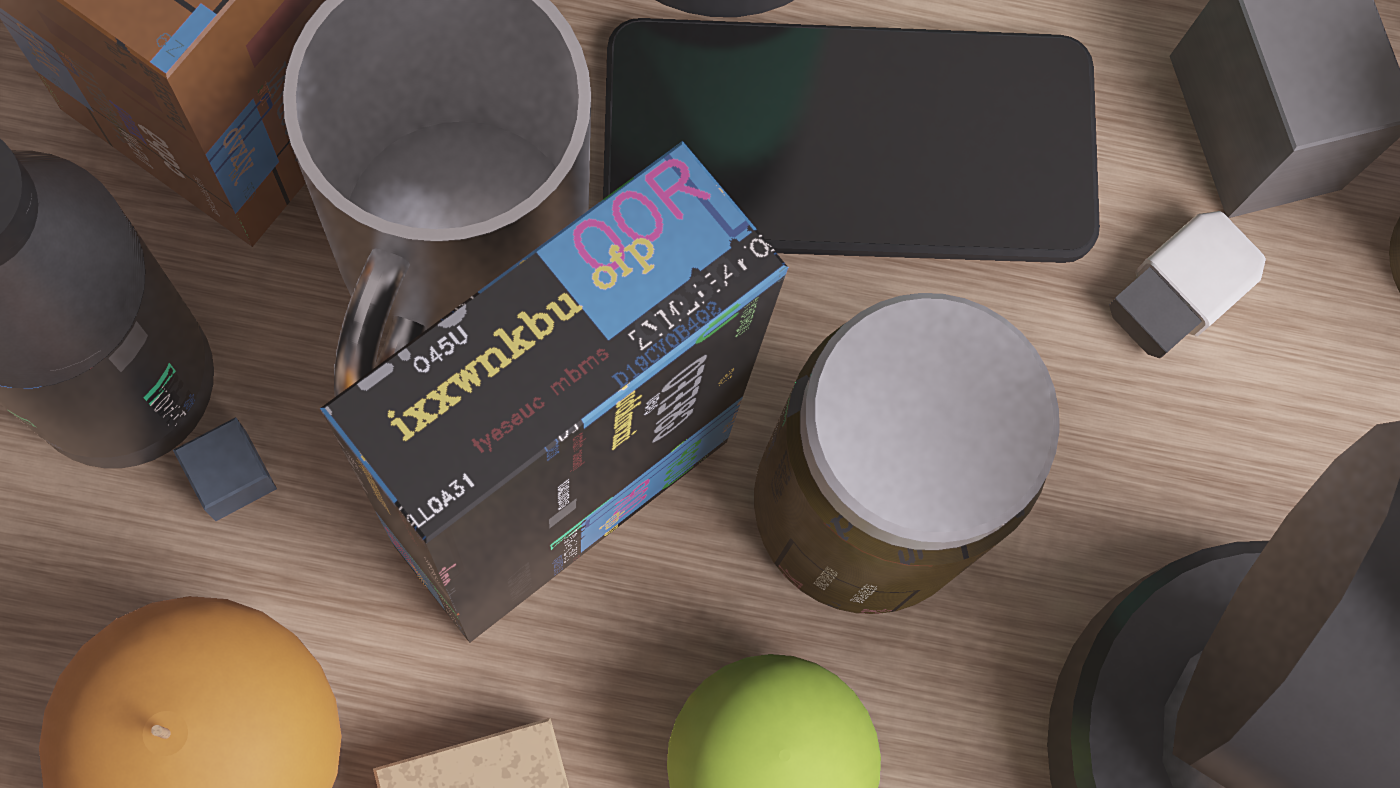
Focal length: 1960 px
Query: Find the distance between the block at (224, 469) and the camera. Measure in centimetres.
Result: Depth: 53.9 cm.
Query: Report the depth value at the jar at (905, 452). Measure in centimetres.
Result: 45.4 cm, roughly.
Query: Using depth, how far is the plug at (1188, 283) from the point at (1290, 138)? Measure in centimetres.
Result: Best guess: 5.4 cm.
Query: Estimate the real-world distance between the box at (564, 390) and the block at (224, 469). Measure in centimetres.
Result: My estimate is 17.8 cm.
